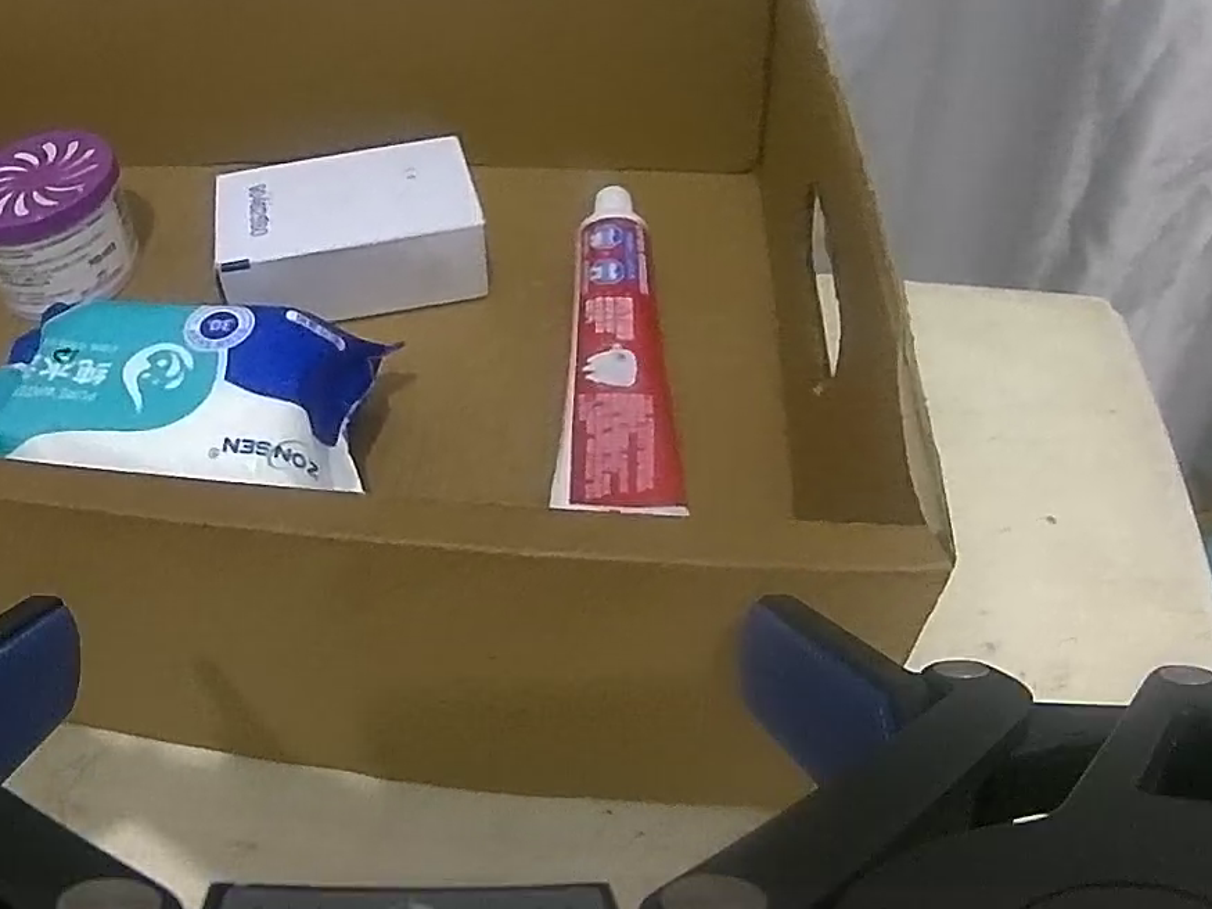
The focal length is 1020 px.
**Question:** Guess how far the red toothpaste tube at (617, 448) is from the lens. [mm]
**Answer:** 289 millimeters

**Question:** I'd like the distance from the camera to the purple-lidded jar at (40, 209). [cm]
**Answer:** 34.1 centimeters

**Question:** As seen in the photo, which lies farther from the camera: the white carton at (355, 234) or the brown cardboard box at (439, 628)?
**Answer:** the white carton

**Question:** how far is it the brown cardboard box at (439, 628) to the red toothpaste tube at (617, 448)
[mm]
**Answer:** 123 millimeters

